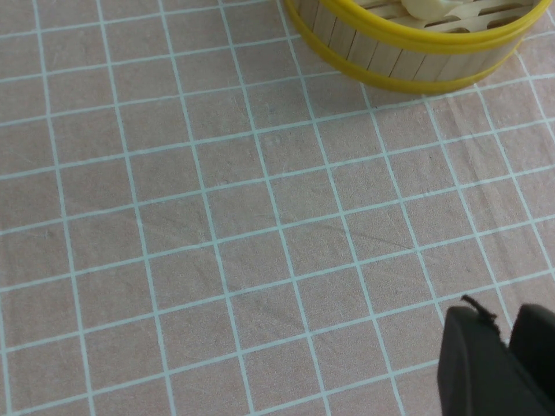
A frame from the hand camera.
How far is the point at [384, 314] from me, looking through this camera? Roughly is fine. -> approximately 376mm
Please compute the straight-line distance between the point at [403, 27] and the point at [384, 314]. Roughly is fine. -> approximately 206mm
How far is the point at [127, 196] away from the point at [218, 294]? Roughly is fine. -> approximately 99mm
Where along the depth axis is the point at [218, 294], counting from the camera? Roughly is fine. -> approximately 367mm
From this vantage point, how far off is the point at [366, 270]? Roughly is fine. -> approximately 386mm
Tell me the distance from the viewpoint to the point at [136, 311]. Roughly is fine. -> approximately 358mm
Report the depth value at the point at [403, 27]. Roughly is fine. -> approximately 369mm
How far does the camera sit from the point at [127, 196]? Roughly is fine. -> approximately 386mm
